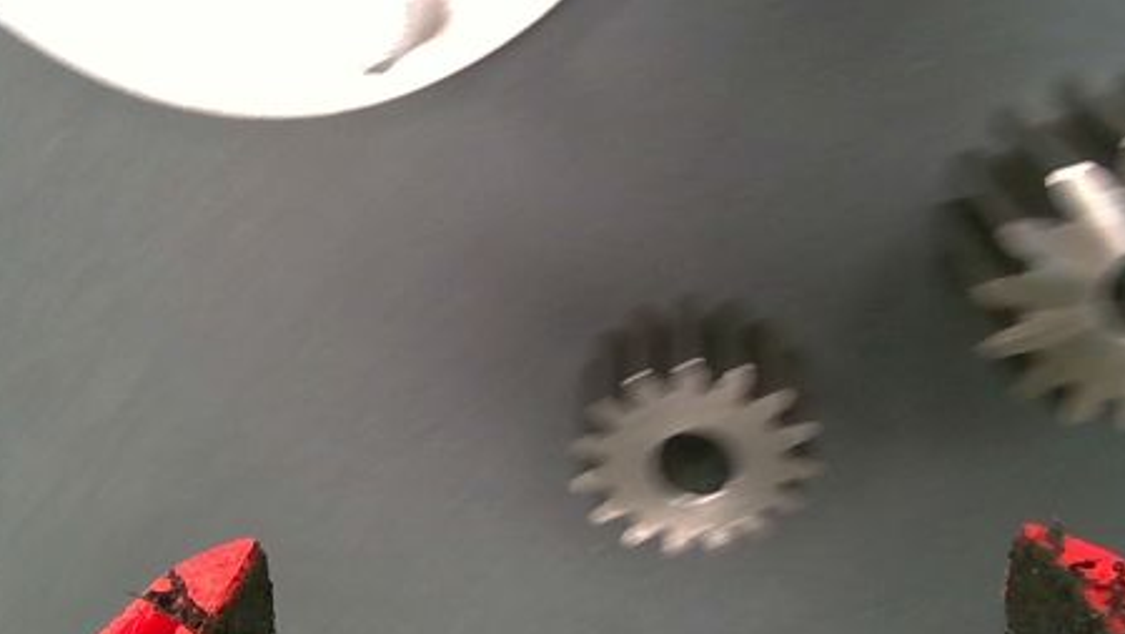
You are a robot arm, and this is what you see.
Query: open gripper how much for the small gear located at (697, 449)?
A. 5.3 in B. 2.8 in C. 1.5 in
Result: C
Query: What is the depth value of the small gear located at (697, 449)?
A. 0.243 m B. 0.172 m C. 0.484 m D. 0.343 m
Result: B
